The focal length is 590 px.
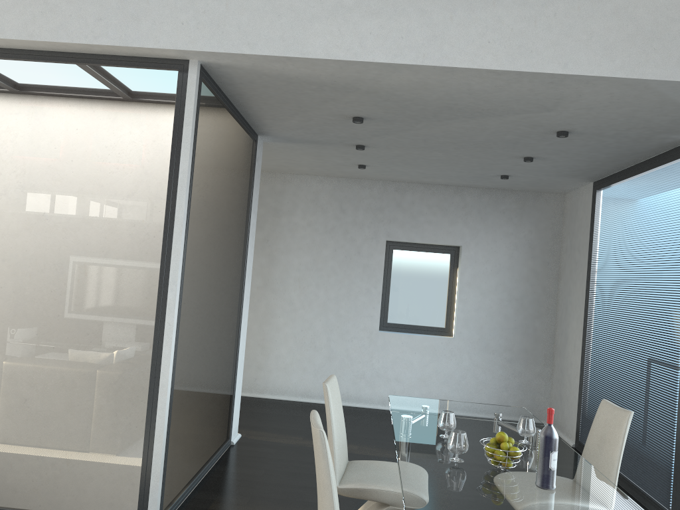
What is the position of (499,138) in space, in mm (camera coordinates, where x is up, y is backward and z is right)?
(906, -4577, 1241)

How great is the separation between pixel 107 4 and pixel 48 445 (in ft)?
8.21

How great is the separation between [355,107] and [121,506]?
2.87 metres

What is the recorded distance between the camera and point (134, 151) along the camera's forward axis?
11.1 ft

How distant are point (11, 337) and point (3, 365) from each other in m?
0.17

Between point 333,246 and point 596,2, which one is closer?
point 596,2

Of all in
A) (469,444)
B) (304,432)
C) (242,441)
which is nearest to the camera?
(469,444)

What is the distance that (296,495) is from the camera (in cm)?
406

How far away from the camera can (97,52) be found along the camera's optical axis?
3.39 metres

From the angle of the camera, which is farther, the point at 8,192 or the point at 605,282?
the point at 605,282

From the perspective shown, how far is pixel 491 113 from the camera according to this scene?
12.9 ft

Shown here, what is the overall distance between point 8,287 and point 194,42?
5.77 feet

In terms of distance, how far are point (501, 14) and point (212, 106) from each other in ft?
5.96

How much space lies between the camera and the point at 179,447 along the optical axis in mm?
3644

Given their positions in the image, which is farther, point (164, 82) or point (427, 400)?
point (427, 400)

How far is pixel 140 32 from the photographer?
3246 mm

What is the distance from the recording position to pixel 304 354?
23.1 ft

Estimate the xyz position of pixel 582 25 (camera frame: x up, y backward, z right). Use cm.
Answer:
(121, -312, 128)

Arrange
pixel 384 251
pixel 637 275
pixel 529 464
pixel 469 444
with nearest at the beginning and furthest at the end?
pixel 529 464 < pixel 469 444 < pixel 637 275 < pixel 384 251

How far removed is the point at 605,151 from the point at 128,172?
360 centimetres

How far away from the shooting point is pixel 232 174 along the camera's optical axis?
4.41m

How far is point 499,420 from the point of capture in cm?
361

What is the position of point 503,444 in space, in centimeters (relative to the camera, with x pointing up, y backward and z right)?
(-84, -260, 72)
